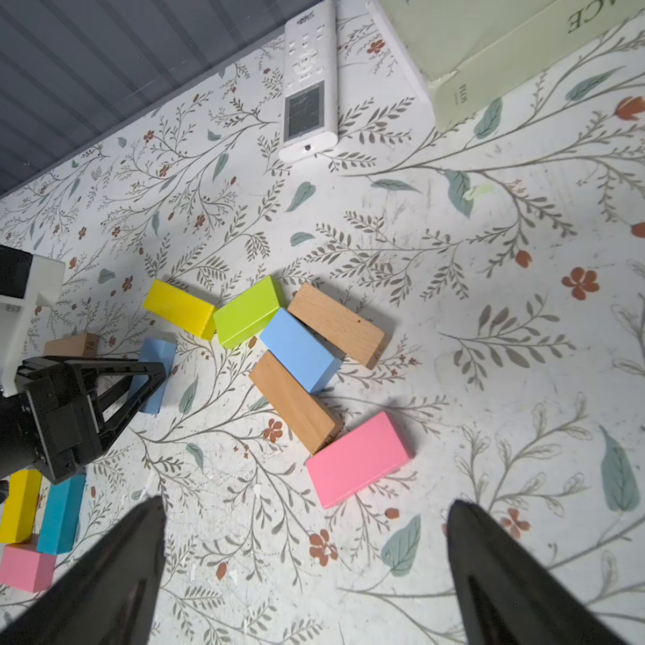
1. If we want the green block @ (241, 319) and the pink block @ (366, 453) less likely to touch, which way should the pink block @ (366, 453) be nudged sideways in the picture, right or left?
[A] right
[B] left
[A] right
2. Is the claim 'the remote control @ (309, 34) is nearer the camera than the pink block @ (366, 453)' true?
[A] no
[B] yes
[A] no
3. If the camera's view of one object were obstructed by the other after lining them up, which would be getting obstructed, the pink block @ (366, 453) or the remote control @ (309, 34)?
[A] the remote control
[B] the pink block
[A] the remote control
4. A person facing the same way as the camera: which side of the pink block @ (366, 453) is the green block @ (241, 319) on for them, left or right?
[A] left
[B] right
[A] left
